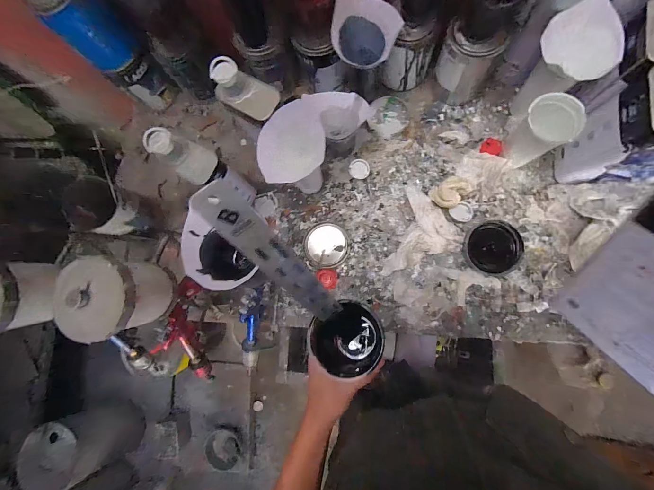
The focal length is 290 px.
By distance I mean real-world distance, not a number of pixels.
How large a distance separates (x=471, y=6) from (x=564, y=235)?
44.9 centimetres

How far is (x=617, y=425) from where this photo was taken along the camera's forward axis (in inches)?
53.91

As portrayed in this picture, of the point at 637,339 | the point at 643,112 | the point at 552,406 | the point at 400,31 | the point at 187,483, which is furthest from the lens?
the point at 187,483

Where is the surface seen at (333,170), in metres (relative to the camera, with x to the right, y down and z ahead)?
(0.015, -0.166, 0.632)

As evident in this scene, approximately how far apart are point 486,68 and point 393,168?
241 millimetres

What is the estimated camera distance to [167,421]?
142.9 centimetres

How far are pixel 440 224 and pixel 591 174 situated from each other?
0.911ft

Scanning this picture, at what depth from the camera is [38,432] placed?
1.161 metres

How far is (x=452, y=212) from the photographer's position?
56.7cm

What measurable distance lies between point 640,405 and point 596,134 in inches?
63.66

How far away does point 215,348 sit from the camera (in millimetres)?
1396

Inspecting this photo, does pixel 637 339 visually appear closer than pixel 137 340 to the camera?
Yes

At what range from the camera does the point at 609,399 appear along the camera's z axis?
4.609 feet

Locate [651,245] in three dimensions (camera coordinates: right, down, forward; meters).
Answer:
(0.331, 0.001, 0.291)

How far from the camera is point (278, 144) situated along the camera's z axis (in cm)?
49.4

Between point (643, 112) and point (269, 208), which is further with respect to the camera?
point (269, 208)

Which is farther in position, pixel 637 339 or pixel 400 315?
pixel 400 315

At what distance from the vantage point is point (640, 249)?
0.302 meters

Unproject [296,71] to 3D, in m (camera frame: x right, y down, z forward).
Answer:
(-0.068, -0.387, 0.637)

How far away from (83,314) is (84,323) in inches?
0.45

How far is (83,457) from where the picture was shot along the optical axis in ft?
3.875

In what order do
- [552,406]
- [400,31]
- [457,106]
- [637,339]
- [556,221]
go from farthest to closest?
[552,406] > [457,106] > [556,221] > [400,31] > [637,339]

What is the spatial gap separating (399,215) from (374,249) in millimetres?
87
